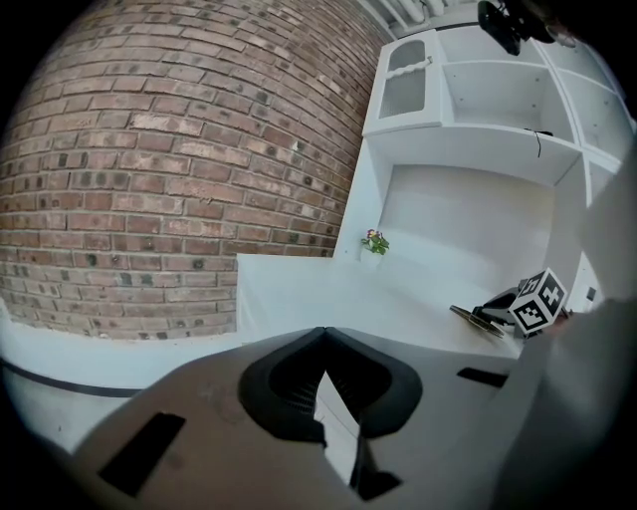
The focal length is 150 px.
Question: What's the z-distance of the spot at pixel (299, 226) from the camera in millimeters? Roughly is fine.
Answer: 601

Question: does the spot at pixel (456, 290) sit closer to the lens than the spot at pixel (240, 189) does
(Y/N)
Answer: N.

Question: Am I right that the spot at pixel (271, 125) is closer to the camera than the spot at pixel (394, 256), or not? (Y/N)
Answer: Y.

Question: From the spot at pixel (255, 140), how far is the spot at pixel (394, 256) in millimeters? Roughly is fine.
Answer: 759

Question: How far does the spot at pixel (255, 140) lie from the point of view of this shot in millimeters? Roughly is fine.
Answer: 387

Question: How far back from the lens is the spot at pixel (206, 271) in millimeters? Roughly is fine.
Answer: 430

